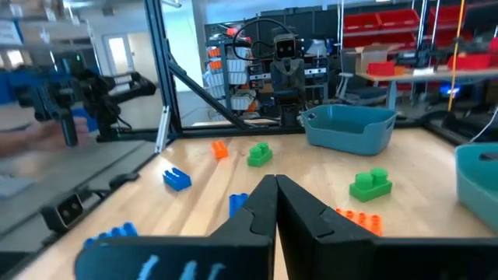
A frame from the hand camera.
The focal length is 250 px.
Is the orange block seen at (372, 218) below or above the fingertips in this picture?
Below.
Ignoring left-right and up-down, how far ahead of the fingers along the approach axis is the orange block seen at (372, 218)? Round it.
About 7 in.
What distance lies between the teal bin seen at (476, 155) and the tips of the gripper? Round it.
About 16 in.
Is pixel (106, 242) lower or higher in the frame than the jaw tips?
Lower.
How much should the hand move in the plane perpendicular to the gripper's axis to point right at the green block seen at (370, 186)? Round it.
Right 7 in and down 6 in.
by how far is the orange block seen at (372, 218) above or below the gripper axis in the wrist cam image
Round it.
Down 6 in.
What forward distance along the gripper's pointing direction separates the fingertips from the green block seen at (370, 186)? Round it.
About 10 in.
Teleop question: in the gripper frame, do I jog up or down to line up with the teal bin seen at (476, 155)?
Down.
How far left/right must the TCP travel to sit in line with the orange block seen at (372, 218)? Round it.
Right 6 in.
